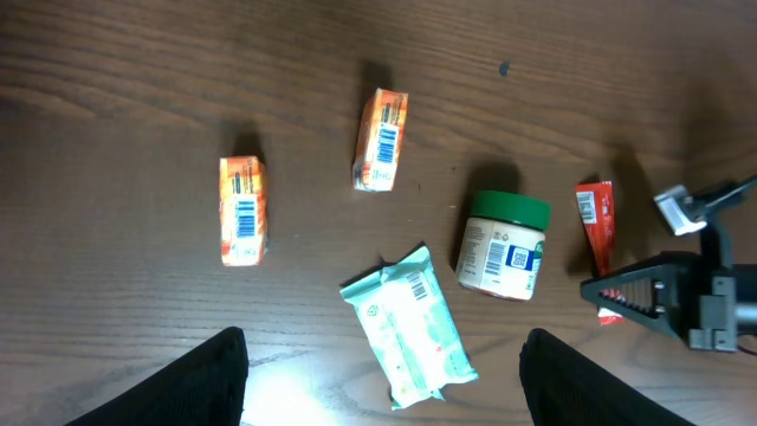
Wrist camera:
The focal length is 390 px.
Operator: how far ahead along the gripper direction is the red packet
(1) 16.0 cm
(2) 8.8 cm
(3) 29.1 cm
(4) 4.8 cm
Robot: 3
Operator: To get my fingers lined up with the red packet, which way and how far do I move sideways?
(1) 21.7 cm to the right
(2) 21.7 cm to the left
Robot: 1
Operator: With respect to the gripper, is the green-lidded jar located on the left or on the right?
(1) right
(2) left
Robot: 1
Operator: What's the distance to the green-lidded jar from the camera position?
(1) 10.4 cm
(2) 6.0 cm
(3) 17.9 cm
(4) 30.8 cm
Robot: 4
